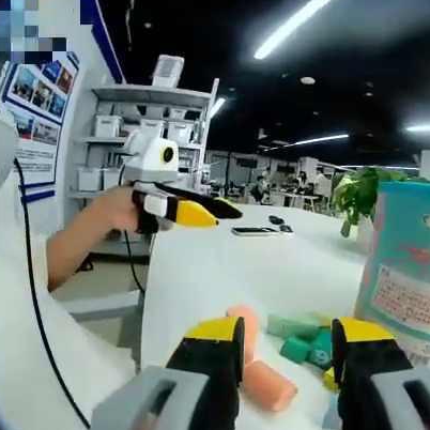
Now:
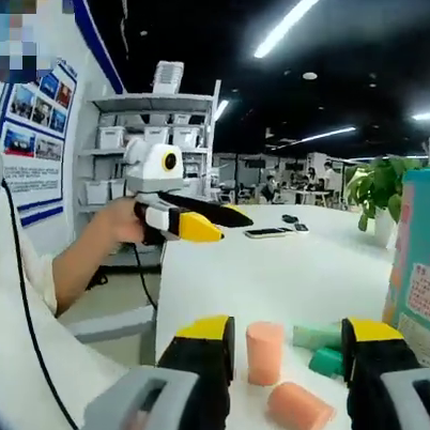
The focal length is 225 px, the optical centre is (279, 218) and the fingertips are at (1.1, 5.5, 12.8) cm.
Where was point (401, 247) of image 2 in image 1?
[372, 251]
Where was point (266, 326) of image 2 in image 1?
[244, 314]
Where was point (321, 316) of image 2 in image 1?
[295, 309]
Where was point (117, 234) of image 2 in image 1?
[112, 220]
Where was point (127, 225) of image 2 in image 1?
[123, 212]
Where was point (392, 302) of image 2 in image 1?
[360, 300]
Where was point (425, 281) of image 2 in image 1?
[389, 282]
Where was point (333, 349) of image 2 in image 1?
[302, 338]
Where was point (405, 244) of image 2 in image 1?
[375, 248]
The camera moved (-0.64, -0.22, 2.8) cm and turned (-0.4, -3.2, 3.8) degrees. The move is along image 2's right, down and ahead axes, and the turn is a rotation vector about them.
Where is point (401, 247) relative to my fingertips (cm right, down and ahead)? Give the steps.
Same point in image 1: (372, 251)
Lens distortion: too large to triangulate
Estimated depth ≈ 21.5 cm
Right of the camera ≈ 13.1 cm
Down from the camera ≈ 3.1 cm
From the fingertips = (right, down, depth) - fingertips = (13.1, 3.1, 21.5) - (1.1, 5.5, 12.8) = (12.0, -2.4, 8.7) cm
Between the fingers? no
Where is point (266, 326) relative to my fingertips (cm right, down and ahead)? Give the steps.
Same point in image 1: (244, 314)
Lens distortion: too large to triangulate
Estimated depth ≈ 17.6 cm
Right of the camera ≈ -1.2 cm
Down from the camera ≈ 9.2 cm
From the fingertips = (right, down, depth) - fingertips = (-1.2, 9.2, 17.6) - (1.1, 5.5, 12.8) = (-2.3, 3.7, 4.8) cm
Between the fingers? no
